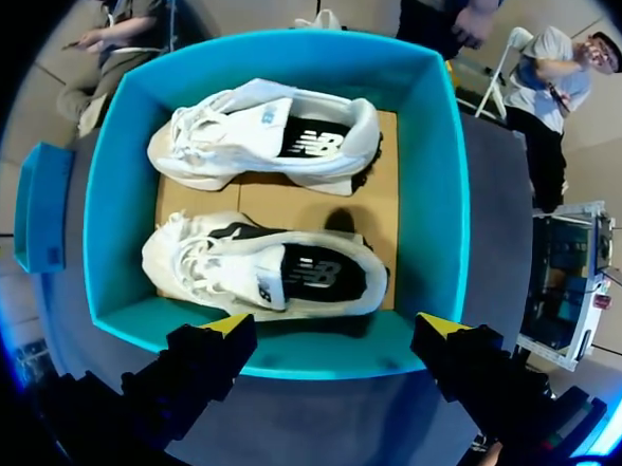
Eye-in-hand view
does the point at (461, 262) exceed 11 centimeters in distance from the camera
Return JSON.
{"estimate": true}

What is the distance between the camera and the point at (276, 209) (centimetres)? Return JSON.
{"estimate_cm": 27.8}

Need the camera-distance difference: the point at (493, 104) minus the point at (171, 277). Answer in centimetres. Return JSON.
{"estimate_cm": 65.8}

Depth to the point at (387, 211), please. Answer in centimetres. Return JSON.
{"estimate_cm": 27.5}

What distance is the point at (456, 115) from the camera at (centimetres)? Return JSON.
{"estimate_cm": 14.1}

